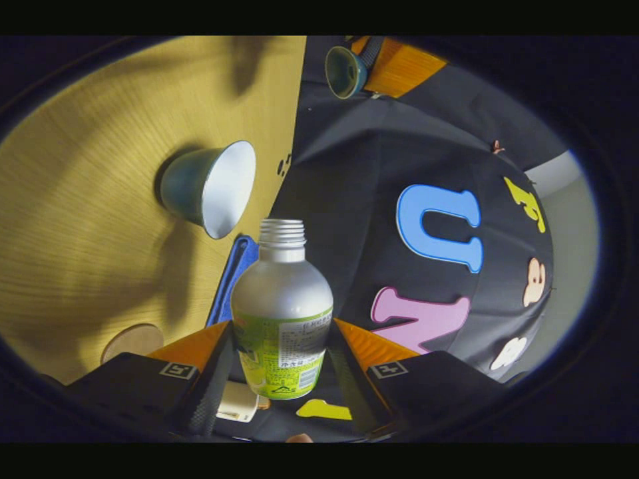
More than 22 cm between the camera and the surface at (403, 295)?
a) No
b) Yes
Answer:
b) Yes
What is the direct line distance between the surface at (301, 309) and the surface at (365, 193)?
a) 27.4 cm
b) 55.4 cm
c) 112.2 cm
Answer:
b) 55.4 cm
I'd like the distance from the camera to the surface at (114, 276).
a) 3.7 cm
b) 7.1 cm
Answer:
b) 7.1 cm
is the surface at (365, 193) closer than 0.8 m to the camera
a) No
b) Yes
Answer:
b) Yes
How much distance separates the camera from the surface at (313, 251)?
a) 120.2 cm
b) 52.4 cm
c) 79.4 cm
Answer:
b) 52.4 cm
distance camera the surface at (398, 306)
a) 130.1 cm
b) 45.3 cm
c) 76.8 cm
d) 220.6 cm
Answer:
b) 45.3 cm
